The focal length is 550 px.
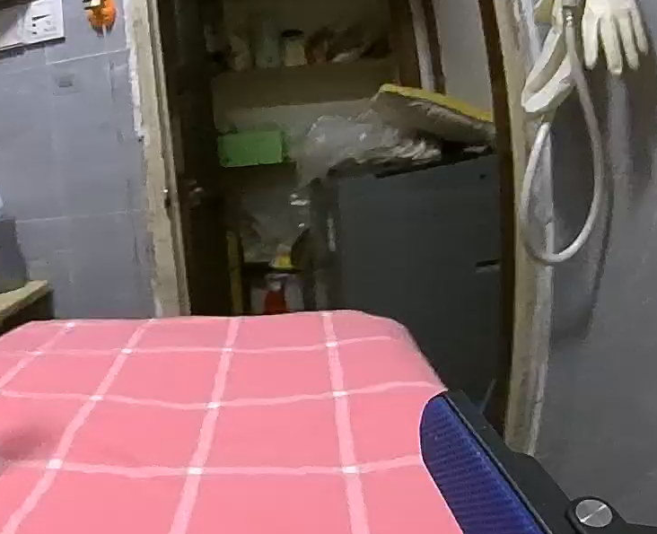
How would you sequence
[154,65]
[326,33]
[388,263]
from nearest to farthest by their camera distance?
1. [154,65]
2. [388,263]
3. [326,33]

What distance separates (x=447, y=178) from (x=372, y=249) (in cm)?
26.5

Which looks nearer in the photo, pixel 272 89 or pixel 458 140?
pixel 458 140

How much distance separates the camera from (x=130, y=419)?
42.0 centimetres

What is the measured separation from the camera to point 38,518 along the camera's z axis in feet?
0.95

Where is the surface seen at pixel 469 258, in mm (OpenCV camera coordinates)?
(372, -17, 1410)

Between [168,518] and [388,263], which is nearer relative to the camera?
[168,518]

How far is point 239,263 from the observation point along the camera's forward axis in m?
2.10

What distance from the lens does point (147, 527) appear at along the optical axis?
29.3cm

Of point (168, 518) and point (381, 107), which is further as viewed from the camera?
point (381, 107)

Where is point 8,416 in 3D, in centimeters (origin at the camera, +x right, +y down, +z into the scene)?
(-26.6, 13.5, 40.2)

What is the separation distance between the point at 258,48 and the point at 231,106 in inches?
10.67

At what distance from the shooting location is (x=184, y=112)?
60.56 inches

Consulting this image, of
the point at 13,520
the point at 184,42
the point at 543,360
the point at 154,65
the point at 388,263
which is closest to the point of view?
the point at 13,520

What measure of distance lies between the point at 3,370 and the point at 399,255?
3.377ft

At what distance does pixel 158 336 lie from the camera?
1.917ft

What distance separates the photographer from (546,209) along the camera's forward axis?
99.7 cm

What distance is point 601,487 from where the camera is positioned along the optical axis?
0.94 metres

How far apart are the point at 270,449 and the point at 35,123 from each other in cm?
81.5

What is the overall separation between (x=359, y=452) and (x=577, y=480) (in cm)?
90.0

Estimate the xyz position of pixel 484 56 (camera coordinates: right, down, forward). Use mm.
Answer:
(488, -600, 1510)

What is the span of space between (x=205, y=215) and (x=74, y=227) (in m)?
0.78

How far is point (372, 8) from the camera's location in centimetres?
212.5
